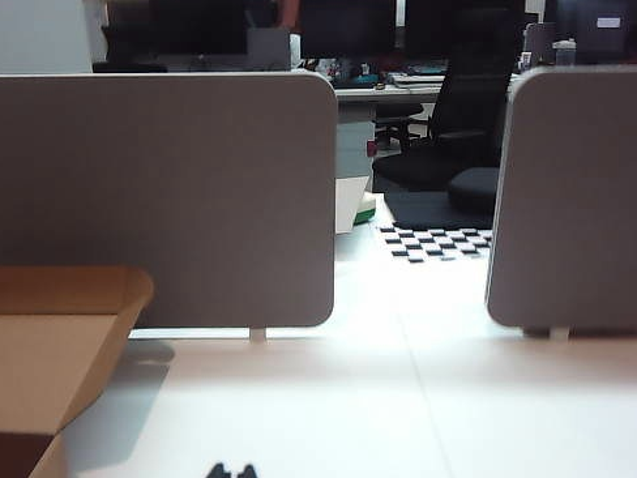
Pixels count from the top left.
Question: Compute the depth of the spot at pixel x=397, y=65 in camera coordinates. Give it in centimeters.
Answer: 427.3cm

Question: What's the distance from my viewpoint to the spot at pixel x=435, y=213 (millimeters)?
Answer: 1325mm

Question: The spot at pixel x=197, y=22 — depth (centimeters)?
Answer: 289.7cm

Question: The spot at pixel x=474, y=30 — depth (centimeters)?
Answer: 321.1cm

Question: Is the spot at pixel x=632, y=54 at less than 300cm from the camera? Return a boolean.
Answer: false

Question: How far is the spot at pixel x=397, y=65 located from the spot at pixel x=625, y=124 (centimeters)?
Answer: 374.9cm

